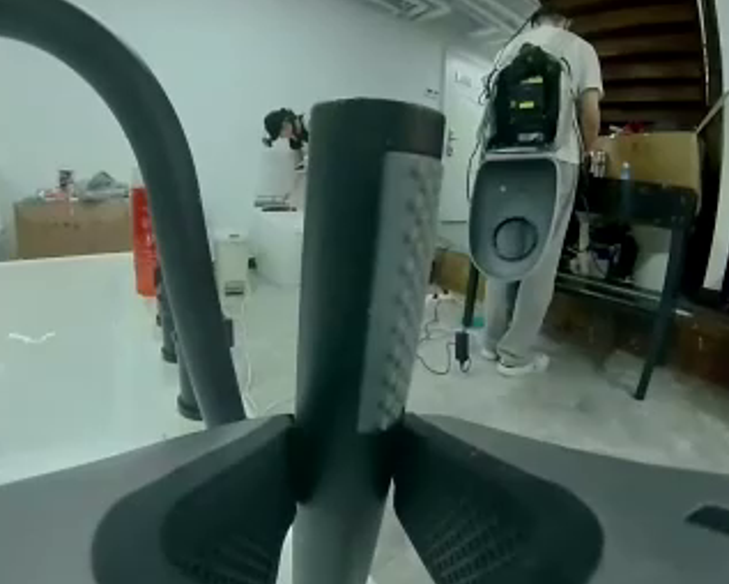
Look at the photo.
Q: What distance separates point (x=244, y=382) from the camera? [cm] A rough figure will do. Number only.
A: 175
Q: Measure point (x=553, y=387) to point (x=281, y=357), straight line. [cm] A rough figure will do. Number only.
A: 158
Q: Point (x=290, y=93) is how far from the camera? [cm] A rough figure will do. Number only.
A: 339
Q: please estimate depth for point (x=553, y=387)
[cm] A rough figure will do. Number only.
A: 187
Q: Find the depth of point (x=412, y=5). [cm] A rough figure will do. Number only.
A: 372
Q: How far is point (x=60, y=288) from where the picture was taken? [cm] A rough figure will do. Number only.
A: 74
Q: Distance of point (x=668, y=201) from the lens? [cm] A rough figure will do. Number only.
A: 145
